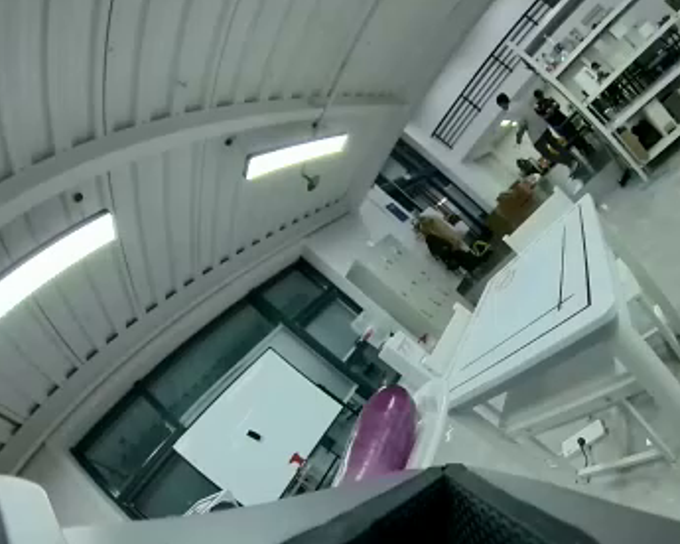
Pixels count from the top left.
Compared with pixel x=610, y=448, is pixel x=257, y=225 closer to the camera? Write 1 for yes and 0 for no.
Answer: 0
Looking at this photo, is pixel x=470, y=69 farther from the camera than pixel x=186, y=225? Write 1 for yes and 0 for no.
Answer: 1
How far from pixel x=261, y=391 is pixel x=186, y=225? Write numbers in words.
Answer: One hundred fifty-seven centimetres
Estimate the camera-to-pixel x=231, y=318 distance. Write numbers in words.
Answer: Three hundred seventy-four centimetres
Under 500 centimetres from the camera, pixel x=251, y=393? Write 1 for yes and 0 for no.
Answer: 1
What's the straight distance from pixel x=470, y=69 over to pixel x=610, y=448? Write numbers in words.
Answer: Eight hundred three centimetres
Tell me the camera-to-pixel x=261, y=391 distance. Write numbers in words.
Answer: Two hundred fifty-one centimetres
